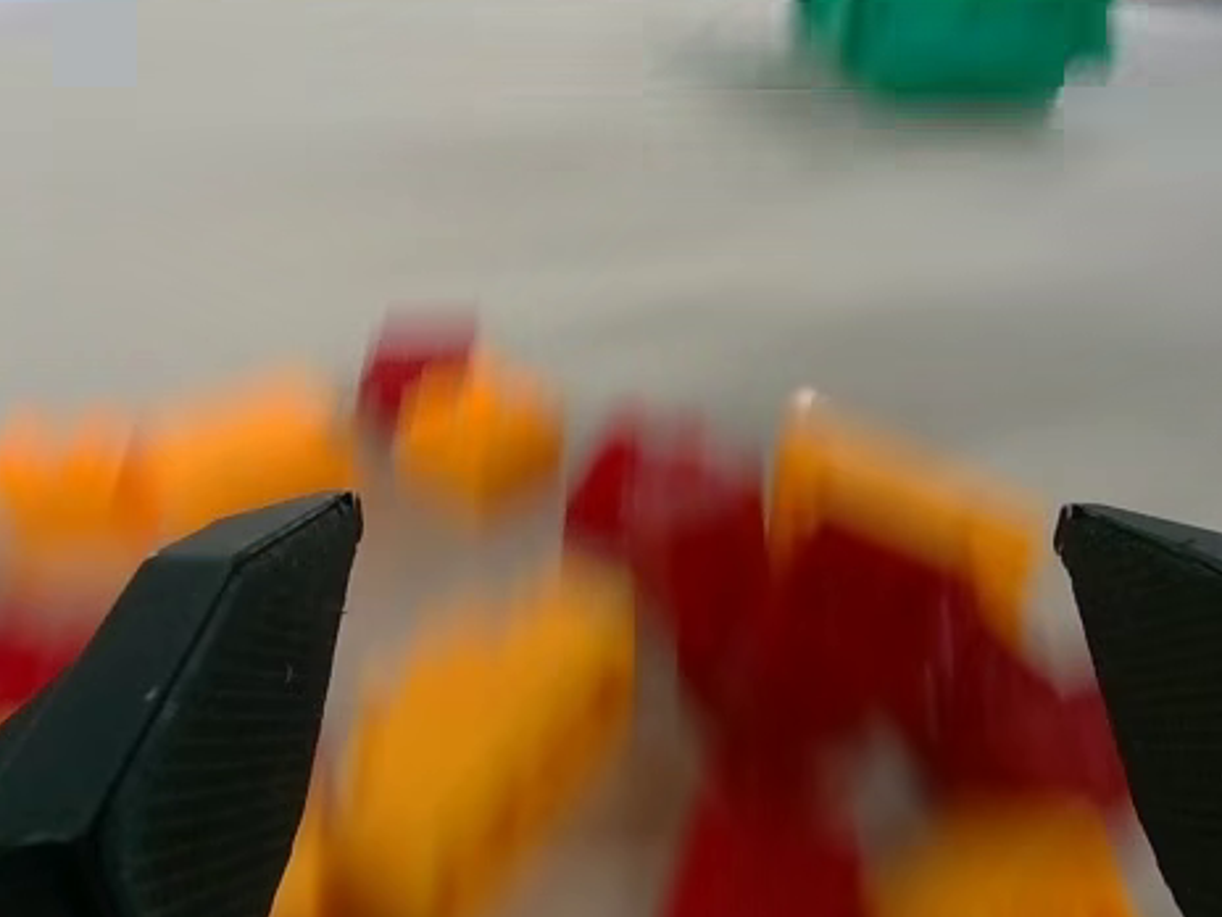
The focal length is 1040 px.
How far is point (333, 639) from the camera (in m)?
0.095
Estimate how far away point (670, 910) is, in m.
0.154
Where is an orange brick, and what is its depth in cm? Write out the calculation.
Position in the image: (480, 428)
Edge pixels: (407, 400), (553, 473)
Size in pixels = sqrt((553 - 407)^2 + (473 - 400)^2) = 163 px
Actual size: about 4.0 cm
Depth = focal length * actual size / size in pixels = 1040 * 4.0 / 163 = 25.5 cm
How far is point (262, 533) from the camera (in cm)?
8.4
